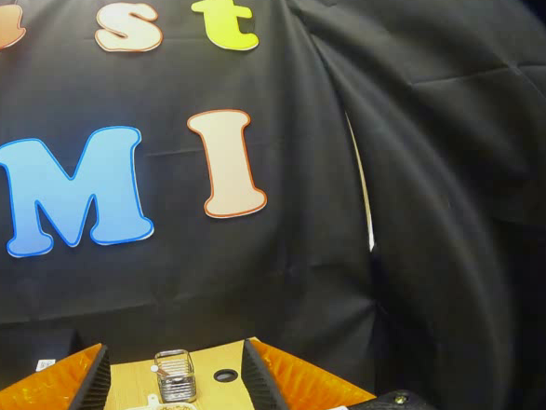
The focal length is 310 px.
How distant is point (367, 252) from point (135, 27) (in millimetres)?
1022

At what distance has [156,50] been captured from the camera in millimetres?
673

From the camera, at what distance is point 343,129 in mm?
880

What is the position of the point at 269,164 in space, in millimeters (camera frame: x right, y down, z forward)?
(-7, -125, 820)

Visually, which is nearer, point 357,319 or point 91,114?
point 91,114

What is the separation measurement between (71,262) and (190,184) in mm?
358

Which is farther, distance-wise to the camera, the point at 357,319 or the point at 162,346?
the point at 357,319

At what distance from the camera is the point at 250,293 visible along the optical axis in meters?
0.796

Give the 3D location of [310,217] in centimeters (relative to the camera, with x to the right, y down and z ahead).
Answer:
(10.8, 3.9, 84.8)

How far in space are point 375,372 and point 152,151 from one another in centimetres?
104.7

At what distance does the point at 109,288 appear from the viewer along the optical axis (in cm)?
59.5

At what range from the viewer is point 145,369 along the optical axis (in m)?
0.598

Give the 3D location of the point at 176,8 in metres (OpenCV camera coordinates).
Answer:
(-0.226, -0.709, 0.714)

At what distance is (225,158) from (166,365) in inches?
22.84

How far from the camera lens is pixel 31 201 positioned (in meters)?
0.496

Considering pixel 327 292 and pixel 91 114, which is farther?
pixel 327 292

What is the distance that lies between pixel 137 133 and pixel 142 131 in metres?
0.015

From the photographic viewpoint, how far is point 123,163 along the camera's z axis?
2.022 ft

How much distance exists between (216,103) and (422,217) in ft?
2.064

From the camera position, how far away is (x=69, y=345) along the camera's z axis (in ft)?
1.308

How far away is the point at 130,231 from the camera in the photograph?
0.620 m
